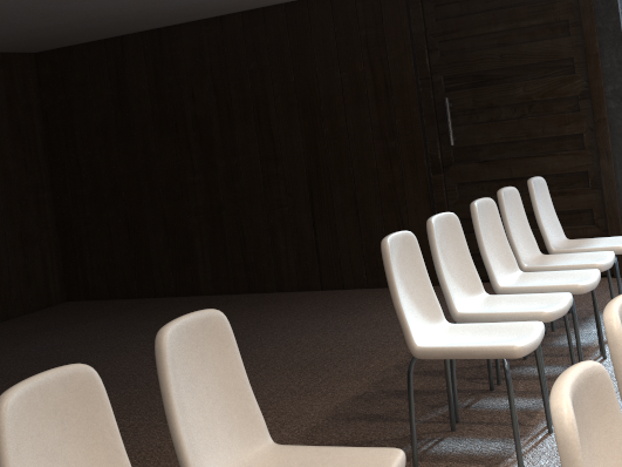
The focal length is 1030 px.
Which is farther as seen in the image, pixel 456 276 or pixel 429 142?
pixel 429 142

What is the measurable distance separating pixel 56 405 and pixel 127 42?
290 inches

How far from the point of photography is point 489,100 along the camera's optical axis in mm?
7973

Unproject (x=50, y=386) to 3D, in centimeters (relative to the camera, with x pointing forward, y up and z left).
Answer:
(234, -34, 59)

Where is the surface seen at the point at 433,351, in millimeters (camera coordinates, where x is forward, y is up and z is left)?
(4046, -447, -470)

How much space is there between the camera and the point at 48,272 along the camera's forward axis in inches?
387

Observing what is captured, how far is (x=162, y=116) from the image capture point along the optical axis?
30.4ft

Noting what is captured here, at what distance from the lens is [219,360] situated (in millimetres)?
2979

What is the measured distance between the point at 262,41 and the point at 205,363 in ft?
20.0

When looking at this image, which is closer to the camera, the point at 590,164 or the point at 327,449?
the point at 327,449

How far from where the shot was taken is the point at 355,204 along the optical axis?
28.1ft

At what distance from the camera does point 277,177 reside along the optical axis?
884 centimetres

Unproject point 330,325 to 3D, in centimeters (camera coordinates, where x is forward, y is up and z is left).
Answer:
(724, -63, -13)

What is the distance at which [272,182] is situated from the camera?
8.87 meters

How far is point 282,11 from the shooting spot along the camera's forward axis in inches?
338

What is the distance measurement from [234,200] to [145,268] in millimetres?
1189

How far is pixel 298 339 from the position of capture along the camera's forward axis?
6895mm

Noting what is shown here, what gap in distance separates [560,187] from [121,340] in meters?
3.48

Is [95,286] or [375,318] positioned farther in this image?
[95,286]

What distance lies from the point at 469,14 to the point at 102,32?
3221 millimetres

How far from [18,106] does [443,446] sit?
21.3 ft

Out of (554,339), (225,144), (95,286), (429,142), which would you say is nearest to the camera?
(554,339)

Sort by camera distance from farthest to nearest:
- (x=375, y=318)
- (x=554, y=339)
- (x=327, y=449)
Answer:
(x=375, y=318)
(x=554, y=339)
(x=327, y=449)
